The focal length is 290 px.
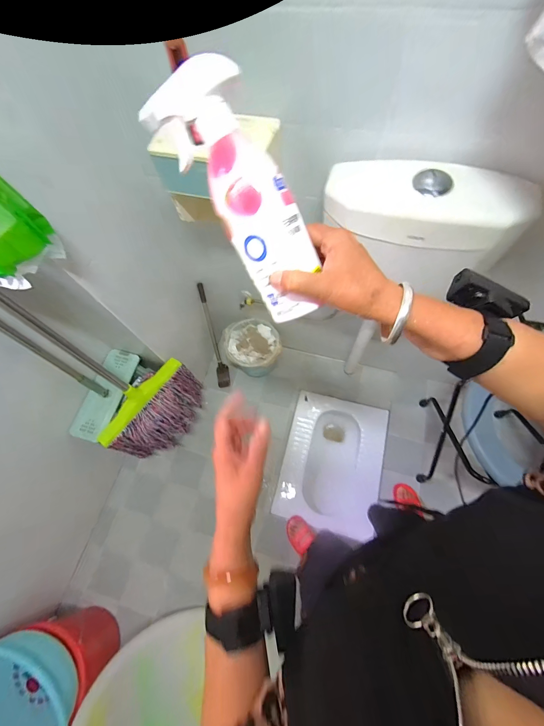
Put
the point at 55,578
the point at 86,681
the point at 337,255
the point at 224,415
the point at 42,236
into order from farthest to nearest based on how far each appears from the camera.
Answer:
the point at 55,578 > the point at 86,681 > the point at 42,236 > the point at 224,415 > the point at 337,255

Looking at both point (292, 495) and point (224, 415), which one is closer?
point (224, 415)

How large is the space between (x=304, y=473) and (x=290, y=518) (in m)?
0.201

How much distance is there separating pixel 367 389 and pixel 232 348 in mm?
699

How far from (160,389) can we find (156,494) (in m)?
0.608

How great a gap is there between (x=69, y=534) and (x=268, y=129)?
5.020 feet

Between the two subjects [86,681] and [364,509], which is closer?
[86,681]

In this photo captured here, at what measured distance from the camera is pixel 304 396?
4.747ft

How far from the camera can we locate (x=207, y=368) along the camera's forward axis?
1.437m

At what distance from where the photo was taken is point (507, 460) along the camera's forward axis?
824 mm

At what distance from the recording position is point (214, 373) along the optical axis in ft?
4.729

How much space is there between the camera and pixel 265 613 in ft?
1.024

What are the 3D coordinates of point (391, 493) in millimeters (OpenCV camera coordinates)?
(520, 567, 1275)

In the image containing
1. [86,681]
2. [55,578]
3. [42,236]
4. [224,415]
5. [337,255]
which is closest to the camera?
[337,255]

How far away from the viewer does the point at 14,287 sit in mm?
544

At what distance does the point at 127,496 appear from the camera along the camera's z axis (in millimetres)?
1311

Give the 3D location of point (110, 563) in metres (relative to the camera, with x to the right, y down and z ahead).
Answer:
(-0.671, 0.830, 1.213)

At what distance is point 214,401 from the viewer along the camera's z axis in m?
1.447

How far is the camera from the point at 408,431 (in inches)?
53.62

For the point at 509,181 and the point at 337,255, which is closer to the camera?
the point at 337,255

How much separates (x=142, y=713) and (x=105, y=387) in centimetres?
101.4

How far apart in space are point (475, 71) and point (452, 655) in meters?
0.741

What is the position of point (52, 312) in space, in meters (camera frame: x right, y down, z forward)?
(-0.703, -0.161, 0.937)
